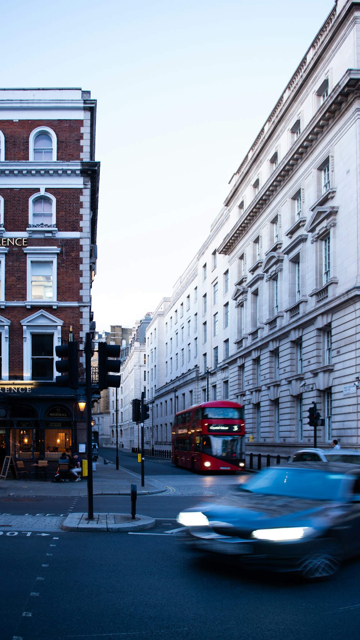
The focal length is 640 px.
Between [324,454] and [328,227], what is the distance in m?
18.4

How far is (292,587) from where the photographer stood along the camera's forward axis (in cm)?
725

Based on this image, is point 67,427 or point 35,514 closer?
point 35,514

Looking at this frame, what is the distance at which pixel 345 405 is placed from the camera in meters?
27.0

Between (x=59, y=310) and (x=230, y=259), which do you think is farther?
(x=230, y=259)

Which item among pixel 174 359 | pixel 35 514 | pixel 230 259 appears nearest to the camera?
pixel 35 514

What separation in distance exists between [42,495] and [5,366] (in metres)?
8.93

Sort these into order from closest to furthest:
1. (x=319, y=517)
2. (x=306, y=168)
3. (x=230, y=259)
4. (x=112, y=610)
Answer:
(x=112, y=610)
(x=319, y=517)
(x=306, y=168)
(x=230, y=259)

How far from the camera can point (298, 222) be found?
3328 centimetres

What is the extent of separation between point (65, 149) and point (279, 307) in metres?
15.7

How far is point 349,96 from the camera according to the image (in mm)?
27188

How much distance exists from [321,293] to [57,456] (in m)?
14.2

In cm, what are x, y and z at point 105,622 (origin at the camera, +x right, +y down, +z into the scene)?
(-71, 287, 604)

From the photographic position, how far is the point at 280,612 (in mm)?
6285

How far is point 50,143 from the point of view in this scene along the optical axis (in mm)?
28797

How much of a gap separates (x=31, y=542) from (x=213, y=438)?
19.9 meters

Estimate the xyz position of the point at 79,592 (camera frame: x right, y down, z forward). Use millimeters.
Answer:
(-1120, 3046, 7105)

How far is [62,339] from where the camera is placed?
27250 mm

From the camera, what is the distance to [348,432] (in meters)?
26.4

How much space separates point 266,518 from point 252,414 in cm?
3540

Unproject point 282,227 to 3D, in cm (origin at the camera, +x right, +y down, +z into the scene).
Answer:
(596, -541, 3716)

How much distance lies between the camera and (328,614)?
246 inches
